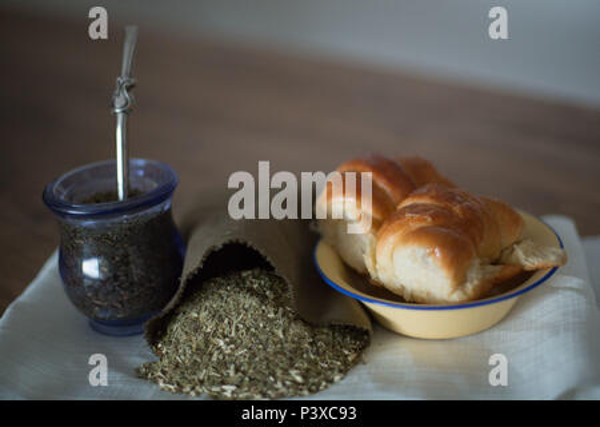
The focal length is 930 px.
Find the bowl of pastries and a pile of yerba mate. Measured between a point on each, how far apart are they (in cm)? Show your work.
Bowl of pastries: at (430, 248), depth: about 56.1 cm
Pile of yerba mate: at (250, 343), depth: about 57.9 cm
Gap in the image plane: about 12.4 cm
Depth gap = 57.9 - 56.1 = 1.8 cm
Total distance = sqrt(gap in the image plane^2 + depth gap^2) = sqrt(12.4^2 + 1.8^2) = 12.5 cm
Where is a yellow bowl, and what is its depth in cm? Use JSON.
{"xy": [435, 314], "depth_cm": 57.4}
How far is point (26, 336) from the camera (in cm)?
60.6
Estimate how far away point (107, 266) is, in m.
0.600
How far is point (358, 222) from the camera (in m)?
0.627
